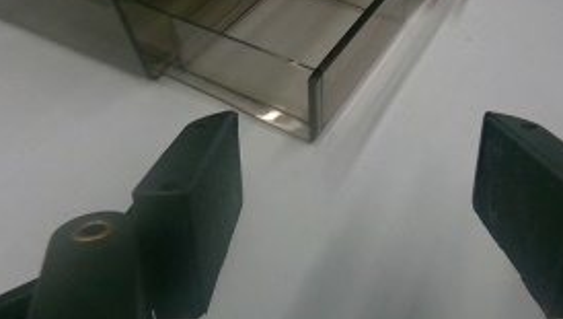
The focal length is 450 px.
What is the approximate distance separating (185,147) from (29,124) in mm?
120

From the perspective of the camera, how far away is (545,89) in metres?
0.162

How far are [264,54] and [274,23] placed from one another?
0.064 m

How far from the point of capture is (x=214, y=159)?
89 mm

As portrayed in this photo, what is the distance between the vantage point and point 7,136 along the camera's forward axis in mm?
179

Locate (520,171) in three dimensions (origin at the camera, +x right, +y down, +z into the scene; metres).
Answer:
(0.047, 0.002, 0.082)

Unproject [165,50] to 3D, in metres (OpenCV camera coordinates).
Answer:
(-0.046, -0.044, 0.183)

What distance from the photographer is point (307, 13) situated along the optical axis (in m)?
0.209

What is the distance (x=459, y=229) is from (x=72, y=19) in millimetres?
165

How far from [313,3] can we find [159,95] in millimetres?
86

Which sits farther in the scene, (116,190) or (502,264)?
(116,190)

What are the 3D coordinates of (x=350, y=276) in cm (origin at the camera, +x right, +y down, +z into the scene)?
(2.0, 3.4, 12.7)

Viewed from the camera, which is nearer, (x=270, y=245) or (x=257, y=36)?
(x=270, y=245)

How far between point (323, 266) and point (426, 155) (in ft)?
0.176

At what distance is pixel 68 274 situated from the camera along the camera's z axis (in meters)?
0.066

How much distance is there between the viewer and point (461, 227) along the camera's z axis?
0.132 metres

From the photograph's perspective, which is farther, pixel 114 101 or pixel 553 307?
pixel 114 101

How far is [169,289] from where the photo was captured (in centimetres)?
8.1

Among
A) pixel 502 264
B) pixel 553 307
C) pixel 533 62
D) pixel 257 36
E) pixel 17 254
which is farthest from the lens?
pixel 257 36

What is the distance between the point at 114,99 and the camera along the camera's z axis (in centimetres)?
18.5

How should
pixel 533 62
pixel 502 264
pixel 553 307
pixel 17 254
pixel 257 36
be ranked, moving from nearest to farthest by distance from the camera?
pixel 553 307
pixel 502 264
pixel 17 254
pixel 533 62
pixel 257 36

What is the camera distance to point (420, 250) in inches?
5.09
